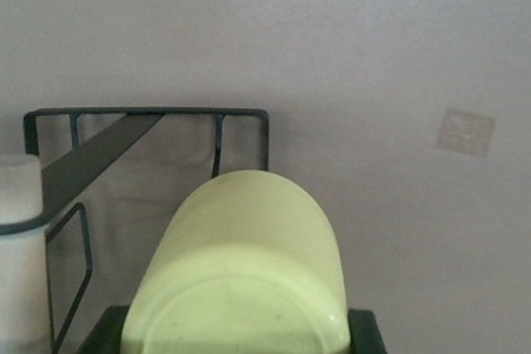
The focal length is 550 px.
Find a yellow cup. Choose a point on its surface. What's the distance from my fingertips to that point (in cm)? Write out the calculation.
Where the fingertips would meet: at (243, 334), depth ≈ 16.4 cm
Yellow cup: at (242, 332), depth ≈ 13.7 cm
Ahead = object depth - fingertip depth = 13.7 - 16.4 = -2.7 cm
Right of the fingertips ≈ 0.2 cm
Down from the fingertips ≈ -1.0 cm
Total distance = sqrt(ahead^2 + right^2 + down^2) = sqrt((-2.7)^2 + 0.2^2 + (-1.0)^2) = 2.9 cm
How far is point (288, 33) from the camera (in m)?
0.293
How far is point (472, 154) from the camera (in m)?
0.307
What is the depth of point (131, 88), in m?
0.296
